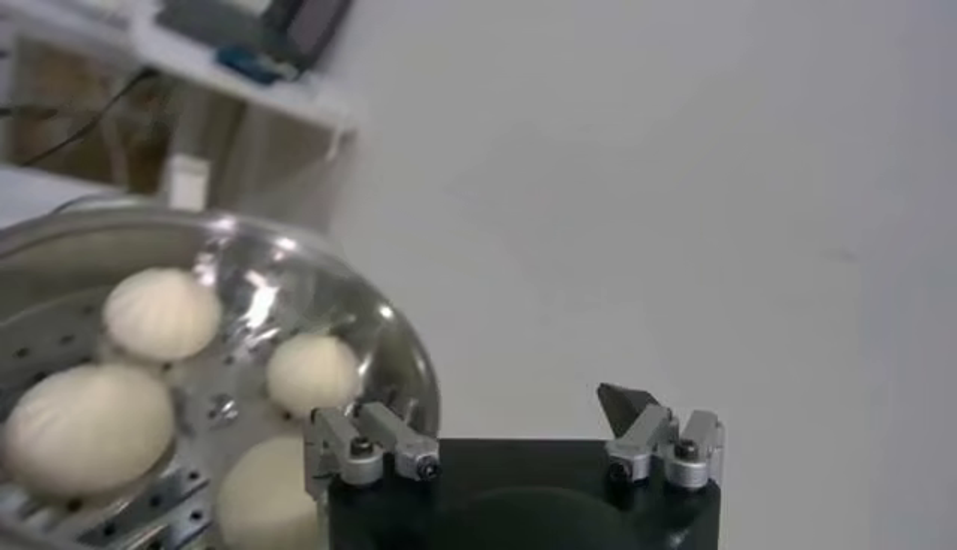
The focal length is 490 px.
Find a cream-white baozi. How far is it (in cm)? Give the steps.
Position in the image: (91, 423)
Edge pixels: (89, 366), (89, 493)
Size in the image = 493 - 366 = 127 px
Physical size ≈ 7.1 cm
Distance = focal length * physical size / size in the image = 490 * 7.1 / 127 = 27.4 cm
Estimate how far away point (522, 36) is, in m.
0.655
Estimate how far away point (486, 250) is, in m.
0.646
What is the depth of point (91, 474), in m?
0.271
